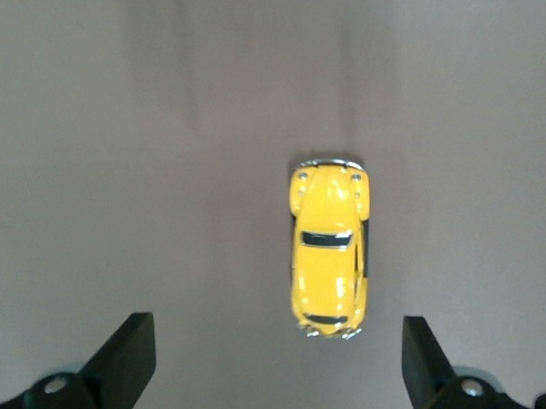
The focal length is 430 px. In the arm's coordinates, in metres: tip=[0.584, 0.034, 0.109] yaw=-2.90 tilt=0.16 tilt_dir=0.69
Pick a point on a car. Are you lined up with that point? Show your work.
Car: pixel (330, 247)
Going straight down, the gripper lands at: (309, 251)
Error right in the picture ≈ 0.012 m
Error up in the picture ≈ 0.002 m
Picture right, in the arm's axes = (cos(yaw), sin(yaw)) = (cos(-2.90), sin(-2.90)) = (-0.971, -0.239)
Picture up, in the arm's axes = (-sin(yaw), cos(yaw)) = (0.239, -0.971)
Move = error right × picture right + error up × picture up = 0.012 × (-0.971, -0.239) + 0.002 × (0.239, -0.971) = (-0.011, -0.005) m
Target = tip + move = (0.584, 0.034) + (-0.011, -0.005) = (0.573, 0.029) m
Length of the move = √((-0.011)² + (-0.005)²) = 0.012 m
Lined up (within 0.02 m)? 0.012 < 0.02, so yes
